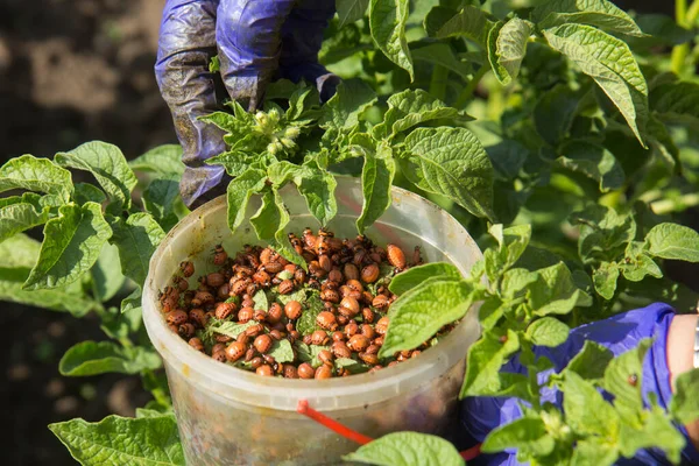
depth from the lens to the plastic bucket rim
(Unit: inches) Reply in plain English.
About 24.4 in.
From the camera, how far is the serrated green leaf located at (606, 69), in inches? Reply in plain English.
Around 26.7 in.
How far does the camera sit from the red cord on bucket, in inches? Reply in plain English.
25.0 in or so.
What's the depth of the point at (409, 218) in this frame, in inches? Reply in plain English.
29.0 in, roughly.
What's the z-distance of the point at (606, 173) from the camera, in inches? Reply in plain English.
About 32.3 in.
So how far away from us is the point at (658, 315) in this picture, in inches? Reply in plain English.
Roughly 25.8 in.
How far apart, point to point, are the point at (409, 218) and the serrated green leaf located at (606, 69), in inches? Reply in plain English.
Around 5.7 in.
